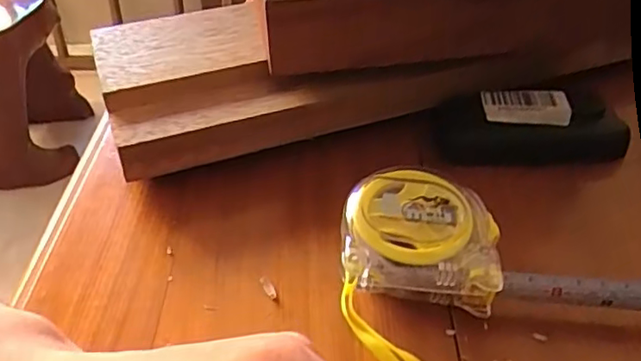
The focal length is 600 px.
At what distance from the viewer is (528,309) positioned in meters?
0.26

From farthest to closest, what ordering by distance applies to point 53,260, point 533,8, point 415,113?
point 415,113, point 533,8, point 53,260

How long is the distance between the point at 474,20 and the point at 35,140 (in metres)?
1.48

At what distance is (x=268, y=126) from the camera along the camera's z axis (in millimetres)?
343

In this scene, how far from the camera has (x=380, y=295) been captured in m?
0.27

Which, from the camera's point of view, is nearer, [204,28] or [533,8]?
[533,8]

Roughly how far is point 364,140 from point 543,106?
0.11m

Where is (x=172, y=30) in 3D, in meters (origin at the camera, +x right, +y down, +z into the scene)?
(-0.094, -0.096, 0.380)

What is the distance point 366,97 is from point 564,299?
16.1cm

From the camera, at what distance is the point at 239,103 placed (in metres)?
0.34

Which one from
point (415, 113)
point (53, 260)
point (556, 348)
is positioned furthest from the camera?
point (415, 113)

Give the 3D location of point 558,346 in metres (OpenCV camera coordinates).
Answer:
(0.103, 0.072, 0.257)

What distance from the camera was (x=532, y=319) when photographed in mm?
264

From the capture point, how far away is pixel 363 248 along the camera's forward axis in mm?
265

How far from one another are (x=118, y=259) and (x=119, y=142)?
63mm

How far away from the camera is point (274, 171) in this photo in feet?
1.17

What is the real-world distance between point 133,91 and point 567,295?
252 millimetres

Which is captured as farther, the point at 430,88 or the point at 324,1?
the point at 430,88

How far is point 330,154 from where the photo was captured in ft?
1.19

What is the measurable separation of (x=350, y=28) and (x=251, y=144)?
86 mm

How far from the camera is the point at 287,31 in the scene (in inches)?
12.89

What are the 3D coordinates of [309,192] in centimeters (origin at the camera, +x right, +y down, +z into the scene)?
(-0.7, 0.8, 37.2)

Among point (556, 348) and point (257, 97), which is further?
point (257, 97)
